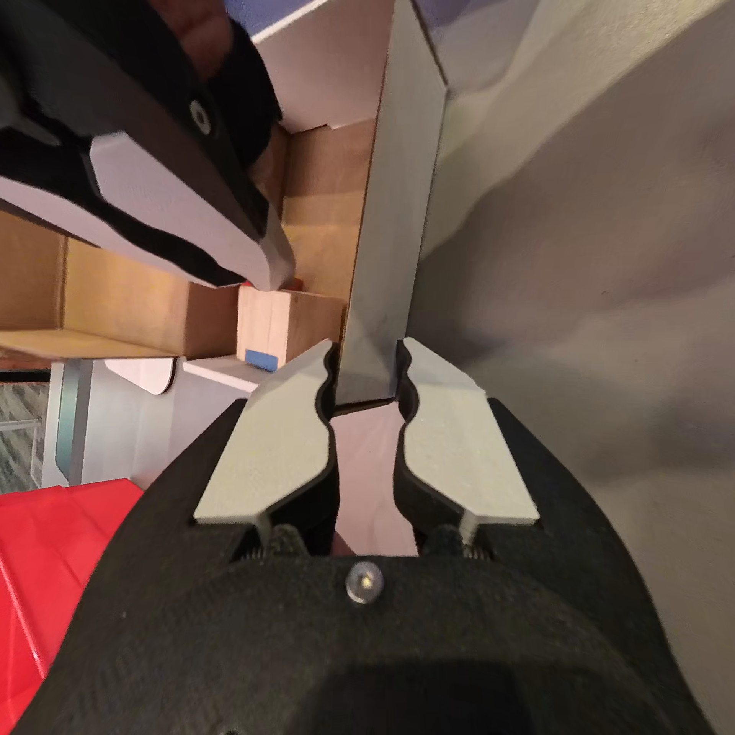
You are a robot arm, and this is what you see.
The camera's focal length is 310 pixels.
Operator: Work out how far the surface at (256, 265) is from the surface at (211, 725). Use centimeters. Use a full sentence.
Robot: The surface at (211, 725) lies at a distance from the surface at (256, 265) of about 11.5 cm.
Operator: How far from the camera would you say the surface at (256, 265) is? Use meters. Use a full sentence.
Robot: The estimated depth of the surface at (256, 265) from the camera is 0.115 m.
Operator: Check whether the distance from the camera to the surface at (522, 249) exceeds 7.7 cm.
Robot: yes
